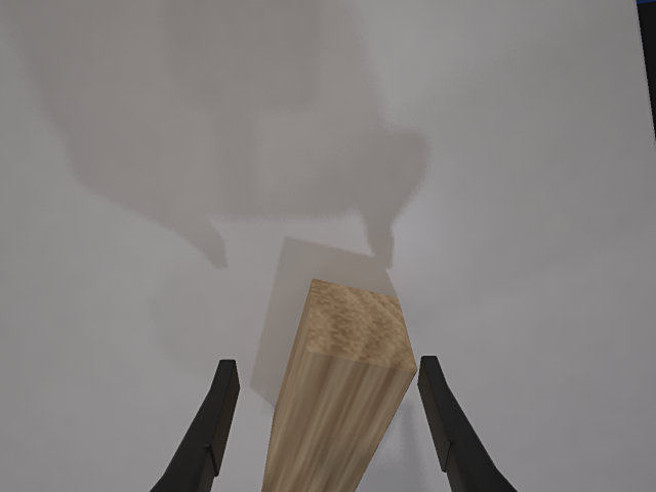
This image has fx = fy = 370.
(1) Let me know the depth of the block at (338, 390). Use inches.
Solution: 5.5 in or so.
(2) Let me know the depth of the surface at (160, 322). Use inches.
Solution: 7.2 in or so.
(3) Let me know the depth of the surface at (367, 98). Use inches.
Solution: 5.3 in or so.
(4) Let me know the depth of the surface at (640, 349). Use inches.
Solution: 7.4 in or so.
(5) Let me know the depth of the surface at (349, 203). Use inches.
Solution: 6.1 in or so.
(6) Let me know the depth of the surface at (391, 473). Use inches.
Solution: 9.4 in or so.
